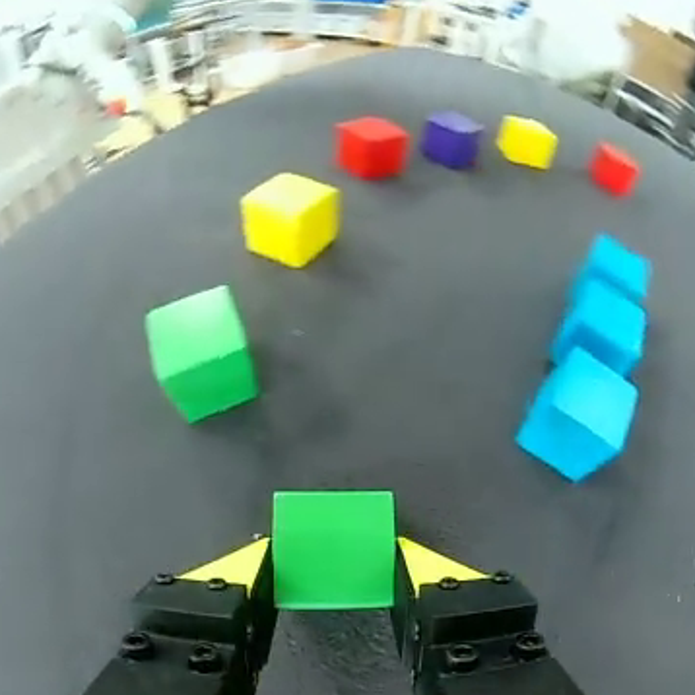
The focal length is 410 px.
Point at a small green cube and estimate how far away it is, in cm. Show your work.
Position in the image: (334, 540)
Opposite edges: (272, 551), (395, 551)
Span in pixels = 395 - 272 = 123 px
True span ≈ 3.0 cm
Distance = focal length · true span / span in pixels = 410 · 3.0 / 123 = 10.0 cm
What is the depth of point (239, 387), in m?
0.137
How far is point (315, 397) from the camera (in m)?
0.148
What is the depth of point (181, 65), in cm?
233.4
